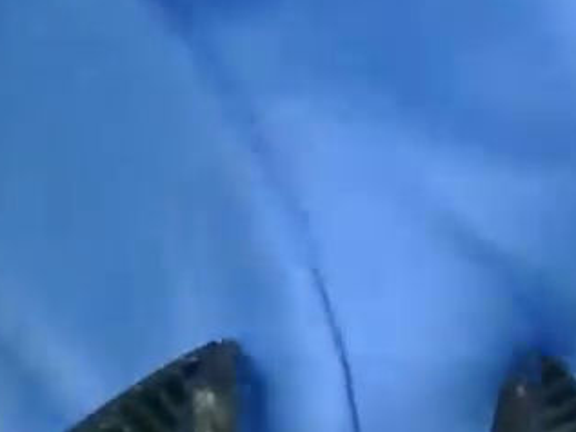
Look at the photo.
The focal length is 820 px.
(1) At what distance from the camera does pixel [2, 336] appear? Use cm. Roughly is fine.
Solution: Around 14 cm.
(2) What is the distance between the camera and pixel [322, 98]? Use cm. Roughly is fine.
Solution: Around 14 cm.
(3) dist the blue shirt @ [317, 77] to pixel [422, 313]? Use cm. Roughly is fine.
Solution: Around 4 cm.
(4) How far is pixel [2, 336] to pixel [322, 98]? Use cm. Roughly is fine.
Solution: Around 7 cm.
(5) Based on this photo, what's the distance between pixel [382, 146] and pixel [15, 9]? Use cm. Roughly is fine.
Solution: Around 6 cm.
